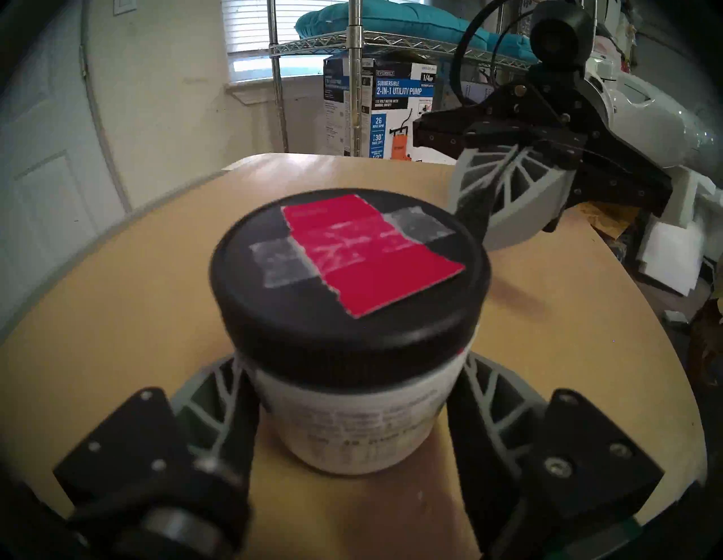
Is the point at x=410, y=436 in front of the point at x=612, y=266, as seen from the camera?
Yes.

Ranking the lid at x=348, y=274 and the point at x=581, y=126 by distance from the camera, which comes out farther?
The point at x=581, y=126.

Distance of the point at x=410, y=436 relative to the lid at x=348, y=274?
6 cm.

What distance is the paint jar at x=352, y=411 from the camera at?
6 cm.

Check which of the point at x=334, y=403 and the point at x=277, y=191 is farther from the camera.
The point at x=277, y=191.

What's the camera depth reading for the point at x=381, y=413?
7 cm.

